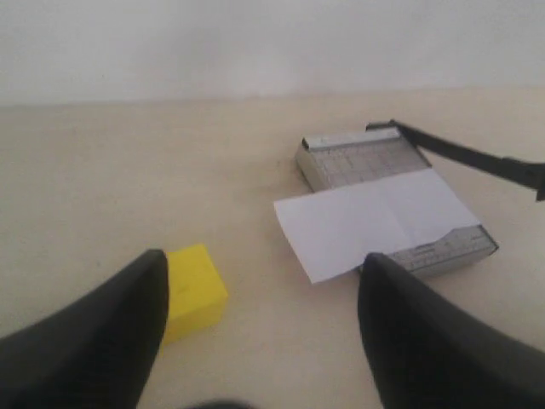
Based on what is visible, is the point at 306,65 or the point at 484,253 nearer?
the point at 484,253

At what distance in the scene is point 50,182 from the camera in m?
0.476

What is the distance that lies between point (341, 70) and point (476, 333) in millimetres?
655

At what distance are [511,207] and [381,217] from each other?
0.872ft

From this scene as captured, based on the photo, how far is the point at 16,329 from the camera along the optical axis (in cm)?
36.8

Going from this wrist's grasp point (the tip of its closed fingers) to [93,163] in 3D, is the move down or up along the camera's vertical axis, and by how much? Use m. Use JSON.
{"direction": "up", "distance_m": 0.057}

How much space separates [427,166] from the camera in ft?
1.958

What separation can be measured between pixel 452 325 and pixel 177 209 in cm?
43.7

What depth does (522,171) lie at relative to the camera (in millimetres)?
479

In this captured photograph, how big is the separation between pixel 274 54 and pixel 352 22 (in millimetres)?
123

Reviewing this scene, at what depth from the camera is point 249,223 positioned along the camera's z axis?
1.650 feet

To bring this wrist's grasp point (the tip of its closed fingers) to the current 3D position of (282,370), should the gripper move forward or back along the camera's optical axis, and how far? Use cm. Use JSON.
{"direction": "forward", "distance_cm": 27.7}

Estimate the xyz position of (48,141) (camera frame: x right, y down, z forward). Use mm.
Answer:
(-271, -55, 515)

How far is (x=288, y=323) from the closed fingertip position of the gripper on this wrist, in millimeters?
331

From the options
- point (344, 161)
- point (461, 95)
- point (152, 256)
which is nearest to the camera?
point (152, 256)

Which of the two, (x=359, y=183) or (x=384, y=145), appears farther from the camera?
(x=384, y=145)

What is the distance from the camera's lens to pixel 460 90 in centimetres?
84.0

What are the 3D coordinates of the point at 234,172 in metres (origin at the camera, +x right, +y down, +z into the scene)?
(-0.044, -0.019, 0.554)

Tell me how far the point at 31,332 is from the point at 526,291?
0.606m

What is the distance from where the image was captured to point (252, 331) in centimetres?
41.7

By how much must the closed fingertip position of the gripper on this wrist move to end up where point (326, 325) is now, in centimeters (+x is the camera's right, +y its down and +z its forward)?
(6.4, 12.0, 31.7)

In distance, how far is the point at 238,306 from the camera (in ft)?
1.411

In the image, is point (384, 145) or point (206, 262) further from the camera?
point (384, 145)

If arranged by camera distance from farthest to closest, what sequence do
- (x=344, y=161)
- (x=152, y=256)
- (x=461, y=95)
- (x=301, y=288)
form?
(x=461, y=95), (x=344, y=161), (x=301, y=288), (x=152, y=256)

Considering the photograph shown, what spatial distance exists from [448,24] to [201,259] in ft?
1.875

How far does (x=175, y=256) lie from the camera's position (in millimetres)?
383

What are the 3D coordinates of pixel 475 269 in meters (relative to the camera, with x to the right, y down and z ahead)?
(0.272, 0.108, 0.539)
